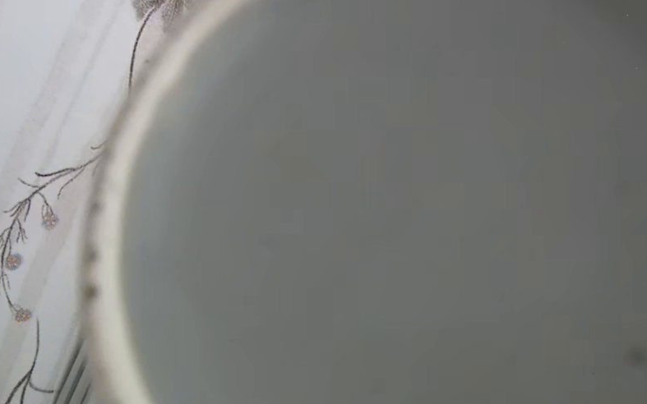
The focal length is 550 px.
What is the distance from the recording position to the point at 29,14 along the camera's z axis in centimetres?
57.9

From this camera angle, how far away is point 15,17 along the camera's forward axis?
567mm

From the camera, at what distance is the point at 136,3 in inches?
27.09

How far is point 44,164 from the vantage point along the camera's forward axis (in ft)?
2.158

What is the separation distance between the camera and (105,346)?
0.068 m

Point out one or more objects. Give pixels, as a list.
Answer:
- grey mug [457, 275]

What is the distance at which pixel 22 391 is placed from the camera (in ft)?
2.459

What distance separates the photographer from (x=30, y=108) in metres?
0.615
